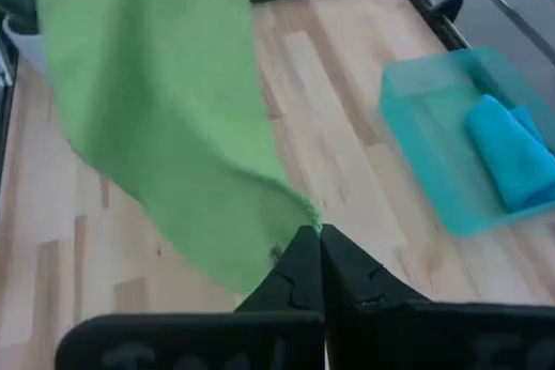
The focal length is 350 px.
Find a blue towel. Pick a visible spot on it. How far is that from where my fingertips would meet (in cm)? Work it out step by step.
Where the fingertips would meet: pixel (310, 238), depth ≈ 10.9 cm
Blue towel: pixel (524, 167), depth ≈ 42.8 cm
Ahead = object depth − fingertip depth = 42.8 − 10.9 = 31.9 cm
Right of the fingertips ≈ 29.8 cm
Down from the fingertips ≈ -3.3 cm
Total distance = √(ahead² + right² + down²) = √(31.9² + 29.8² + (-3.3)²) = 43.8 cm
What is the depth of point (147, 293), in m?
0.391
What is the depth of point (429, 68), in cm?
52.5
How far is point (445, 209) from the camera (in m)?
0.429
